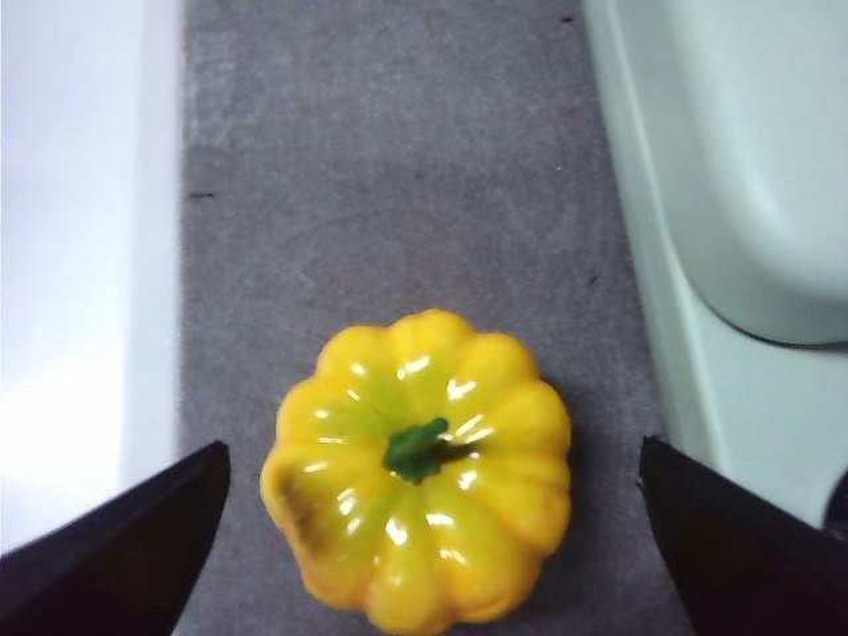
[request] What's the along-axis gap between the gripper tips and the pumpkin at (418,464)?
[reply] 0.8cm.
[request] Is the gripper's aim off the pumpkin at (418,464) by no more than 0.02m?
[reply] Yes.
